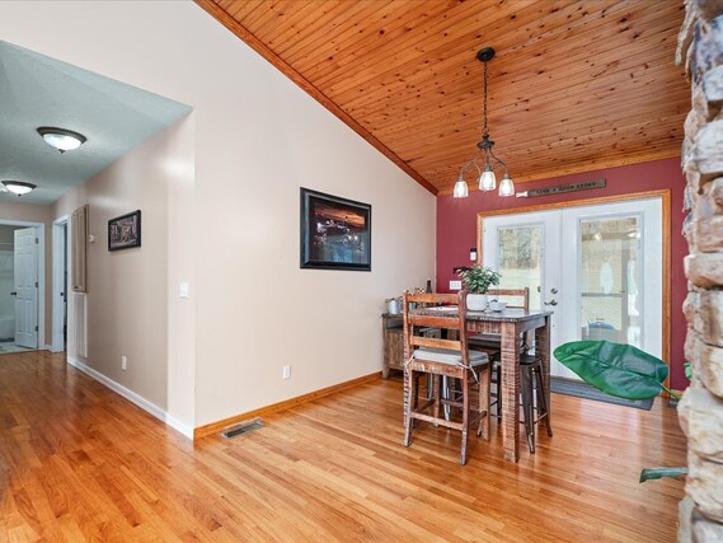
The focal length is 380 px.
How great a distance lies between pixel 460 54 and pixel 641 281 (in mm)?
2807

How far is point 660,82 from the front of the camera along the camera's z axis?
2.97 meters

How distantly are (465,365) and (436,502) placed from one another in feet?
2.57

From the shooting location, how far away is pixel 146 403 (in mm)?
3157

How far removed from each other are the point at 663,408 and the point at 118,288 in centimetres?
502

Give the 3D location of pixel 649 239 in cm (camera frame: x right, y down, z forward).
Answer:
(280, -31, 383)

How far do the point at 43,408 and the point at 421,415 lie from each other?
3175 mm

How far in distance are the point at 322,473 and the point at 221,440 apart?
86cm

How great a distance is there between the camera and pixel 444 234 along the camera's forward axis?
5226 mm

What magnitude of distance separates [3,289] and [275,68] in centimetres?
765

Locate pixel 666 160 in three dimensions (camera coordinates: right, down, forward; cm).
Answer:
(287, -105, 373)

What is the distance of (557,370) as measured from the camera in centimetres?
430

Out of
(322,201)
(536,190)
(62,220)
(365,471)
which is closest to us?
(365,471)

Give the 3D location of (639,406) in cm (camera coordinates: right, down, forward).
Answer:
(238, 115, 337)

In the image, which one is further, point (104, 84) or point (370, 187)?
point (370, 187)

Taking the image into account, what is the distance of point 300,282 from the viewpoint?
345 cm

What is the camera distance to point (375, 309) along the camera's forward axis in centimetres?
430

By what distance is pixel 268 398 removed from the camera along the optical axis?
3147mm

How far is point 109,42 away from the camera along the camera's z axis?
2.29 metres

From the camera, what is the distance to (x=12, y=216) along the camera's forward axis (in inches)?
214

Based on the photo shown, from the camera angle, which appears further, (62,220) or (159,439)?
(62,220)

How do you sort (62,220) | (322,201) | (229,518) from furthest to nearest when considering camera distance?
(62,220)
(322,201)
(229,518)
